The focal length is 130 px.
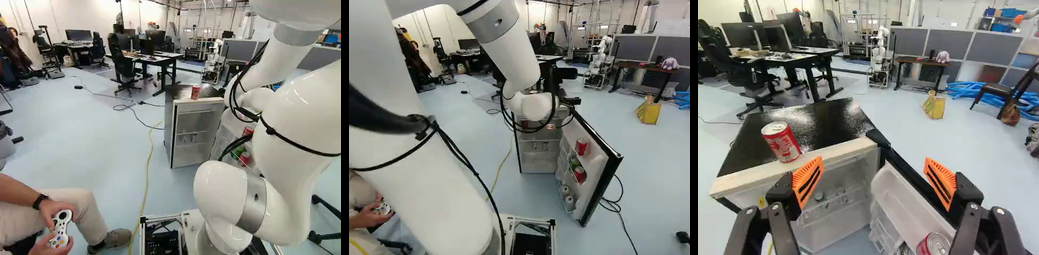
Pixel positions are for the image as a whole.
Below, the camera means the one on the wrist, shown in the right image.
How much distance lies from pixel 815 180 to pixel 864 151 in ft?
0.844

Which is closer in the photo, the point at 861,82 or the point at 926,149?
the point at 926,149

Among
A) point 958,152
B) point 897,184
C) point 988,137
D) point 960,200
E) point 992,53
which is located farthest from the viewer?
point 992,53

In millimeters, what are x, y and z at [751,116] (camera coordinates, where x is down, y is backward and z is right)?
(-76, -526, -513)

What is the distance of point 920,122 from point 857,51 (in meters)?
4.945

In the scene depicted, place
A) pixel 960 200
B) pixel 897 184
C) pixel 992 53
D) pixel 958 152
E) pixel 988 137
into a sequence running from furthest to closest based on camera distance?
pixel 992 53
pixel 988 137
pixel 958 152
pixel 897 184
pixel 960 200

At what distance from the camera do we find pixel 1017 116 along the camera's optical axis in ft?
6.181

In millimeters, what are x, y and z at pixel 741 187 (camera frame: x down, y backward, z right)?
(127, -298, -317)

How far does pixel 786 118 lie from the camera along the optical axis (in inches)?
20.59

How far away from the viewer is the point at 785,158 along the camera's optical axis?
0.335 metres

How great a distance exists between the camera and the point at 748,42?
6.414ft

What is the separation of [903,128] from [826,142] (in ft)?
5.023

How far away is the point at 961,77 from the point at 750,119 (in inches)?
143.23

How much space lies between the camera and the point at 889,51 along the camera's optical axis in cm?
289.9

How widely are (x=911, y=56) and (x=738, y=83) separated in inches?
125.99

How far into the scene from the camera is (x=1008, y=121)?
6.400 ft

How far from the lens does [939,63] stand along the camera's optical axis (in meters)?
2.457

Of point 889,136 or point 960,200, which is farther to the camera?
point 889,136

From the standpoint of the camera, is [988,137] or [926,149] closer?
[926,149]

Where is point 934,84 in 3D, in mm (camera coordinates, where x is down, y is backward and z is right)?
(-1239, -3113, 1504)

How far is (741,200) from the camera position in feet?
1.071

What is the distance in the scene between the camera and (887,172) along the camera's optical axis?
393mm

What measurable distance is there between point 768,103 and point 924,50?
130.52 inches
